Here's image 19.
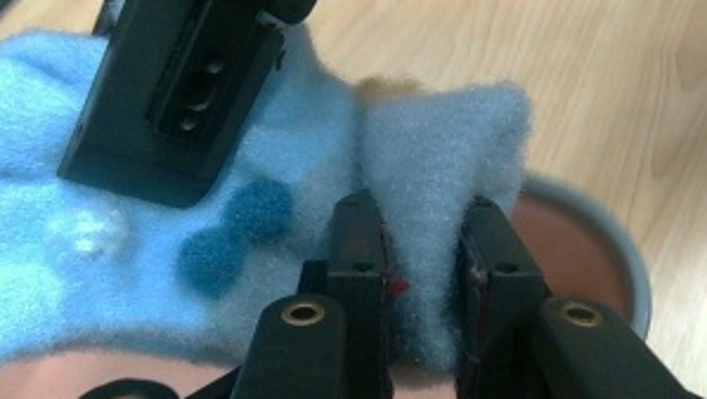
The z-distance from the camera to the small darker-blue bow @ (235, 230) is 10.0 centimeters.
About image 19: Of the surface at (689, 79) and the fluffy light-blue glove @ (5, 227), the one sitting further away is the surface at (689, 79).
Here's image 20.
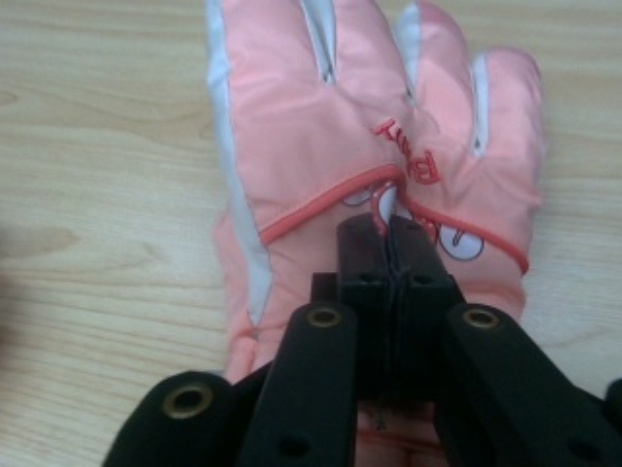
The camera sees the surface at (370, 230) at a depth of 9.7 centimeters.
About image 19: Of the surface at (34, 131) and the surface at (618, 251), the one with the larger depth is the surface at (618, 251).
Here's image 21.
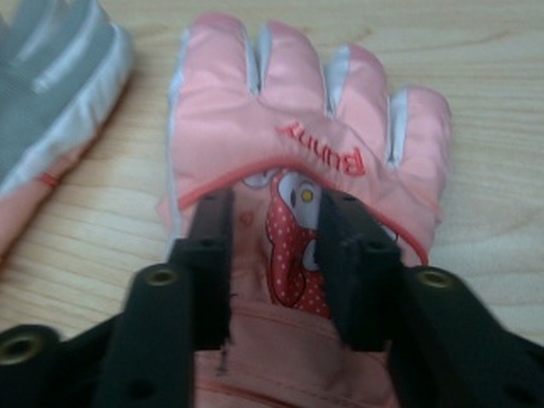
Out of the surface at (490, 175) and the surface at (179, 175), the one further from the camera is the surface at (490, 175).
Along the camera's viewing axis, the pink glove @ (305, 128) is 12.9 centimeters out.
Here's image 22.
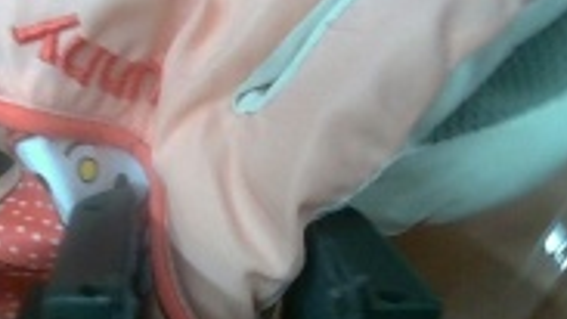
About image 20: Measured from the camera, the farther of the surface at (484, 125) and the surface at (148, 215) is the surface at (148, 215).
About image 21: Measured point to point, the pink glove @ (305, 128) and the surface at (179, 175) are 4.7 centimeters apart.
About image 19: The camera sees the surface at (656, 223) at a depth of 24.0 centimeters.
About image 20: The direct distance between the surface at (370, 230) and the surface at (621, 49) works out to 15.1 centimeters.
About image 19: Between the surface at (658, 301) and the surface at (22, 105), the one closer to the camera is the surface at (22, 105).
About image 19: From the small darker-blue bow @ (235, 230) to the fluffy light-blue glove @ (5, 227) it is 3.9 centimeters.
